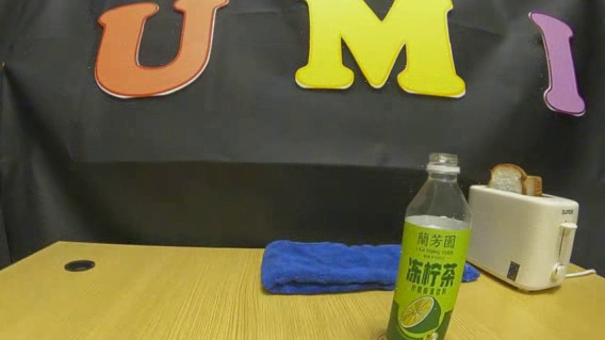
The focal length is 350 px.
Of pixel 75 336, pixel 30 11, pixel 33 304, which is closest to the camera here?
pixel 75 336

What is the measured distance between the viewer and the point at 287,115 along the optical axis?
64.8cm

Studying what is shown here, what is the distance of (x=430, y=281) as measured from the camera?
0.837 feet

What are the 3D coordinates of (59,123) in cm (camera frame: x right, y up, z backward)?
(-53.9, 14.9, -62.6)

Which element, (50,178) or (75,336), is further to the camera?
(50,178)

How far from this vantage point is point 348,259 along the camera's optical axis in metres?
0.50

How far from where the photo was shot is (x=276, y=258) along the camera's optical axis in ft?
1.61

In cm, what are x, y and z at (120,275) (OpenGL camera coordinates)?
(-27.9, -17.7, -44.5)

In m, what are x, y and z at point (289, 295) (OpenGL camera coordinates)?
(-0.015, -0.191, -0.428)

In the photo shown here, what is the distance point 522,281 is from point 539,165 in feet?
1.16

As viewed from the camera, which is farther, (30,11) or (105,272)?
(30,11)

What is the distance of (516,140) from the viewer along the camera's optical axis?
64.4 cm

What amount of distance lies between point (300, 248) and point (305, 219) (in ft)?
0.38

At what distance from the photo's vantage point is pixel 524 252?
0.43 metres

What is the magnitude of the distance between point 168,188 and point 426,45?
632 mm

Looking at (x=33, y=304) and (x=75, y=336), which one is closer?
(x=75, y=336)

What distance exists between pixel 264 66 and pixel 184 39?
19.7 centimetres

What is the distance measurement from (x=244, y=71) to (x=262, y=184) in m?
0.26

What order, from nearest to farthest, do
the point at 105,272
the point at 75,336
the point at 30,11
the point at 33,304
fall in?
1. the point at 75,336
2. the point at 33,304
3. the point at 105,272
4. the point at 30,11

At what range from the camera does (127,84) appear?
0.65 m

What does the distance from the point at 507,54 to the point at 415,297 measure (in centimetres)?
70.1

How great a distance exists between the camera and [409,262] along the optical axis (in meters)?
0.27

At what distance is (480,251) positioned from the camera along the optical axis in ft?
1.76
